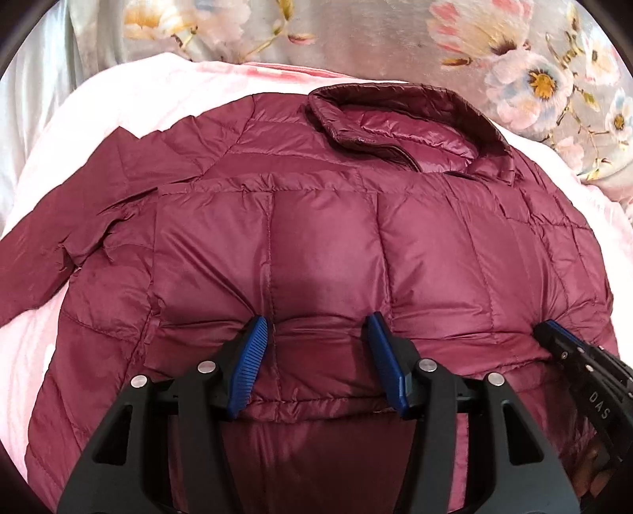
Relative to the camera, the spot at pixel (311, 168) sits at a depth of 173 millimeters.
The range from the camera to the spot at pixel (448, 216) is 134 millimeters.
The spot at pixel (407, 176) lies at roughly 147 millimeters from the camera.
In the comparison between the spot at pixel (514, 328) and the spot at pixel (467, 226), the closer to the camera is the spot at pixel (514, 328).
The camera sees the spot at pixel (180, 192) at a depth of 127 millimeters.
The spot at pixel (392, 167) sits 192 millimeters from the camera.
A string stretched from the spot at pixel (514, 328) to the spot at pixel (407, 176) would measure 120 millimeters.
